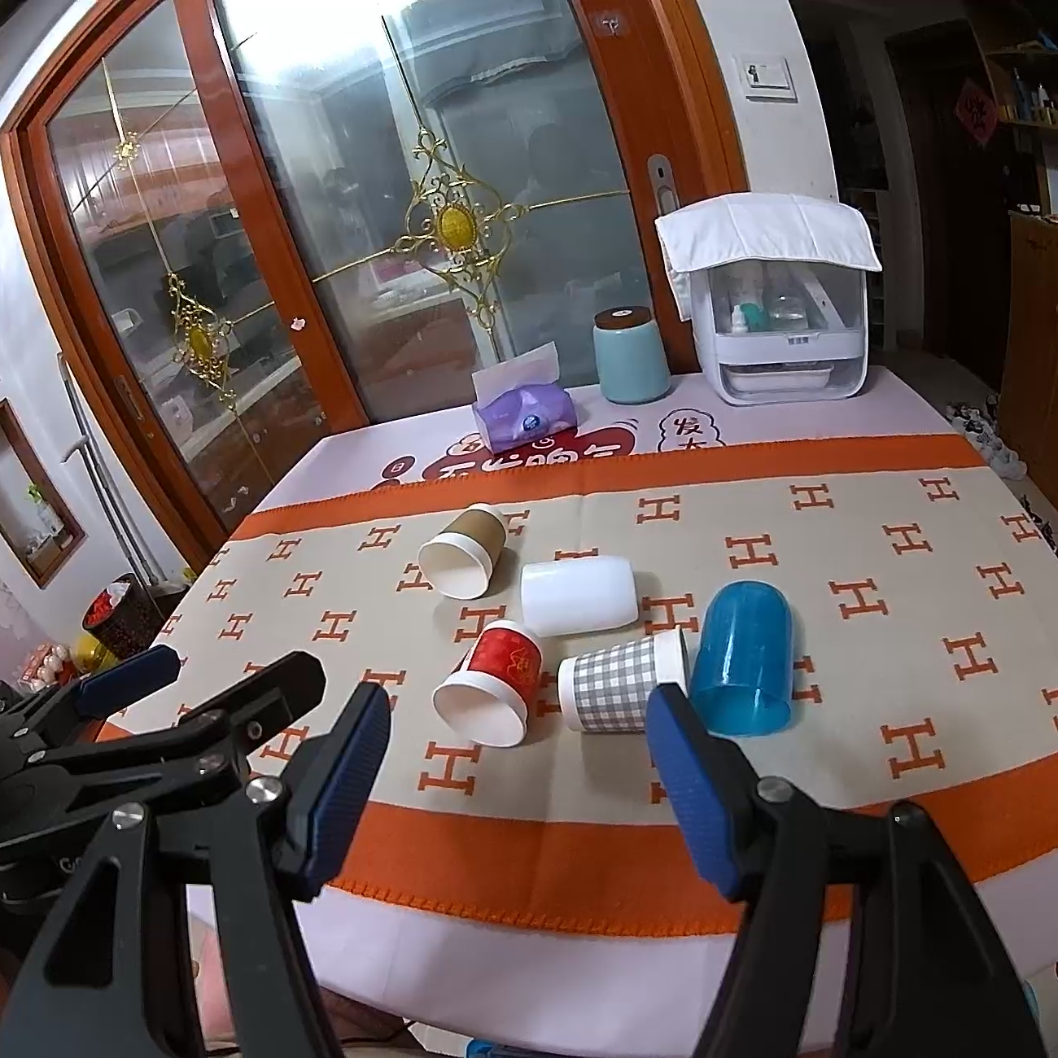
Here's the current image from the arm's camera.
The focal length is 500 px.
Hey, can you tell me whether the brown paper cup at 463,548 is closer to the camera or farther from it than the blue translucent cup at 745,657? Return JSON.
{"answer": "farther"}

Using the blue translucent cup at 745,657 as the anchor, say whether the white plastic cup at 579,596 is right or left of it in the image. Return JSON.
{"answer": "left"}

Measured against the blue translucent cup at 745,657, does the red paper cup at 489,682 sit left or right in the frame? Return JSON.
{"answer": "left"}

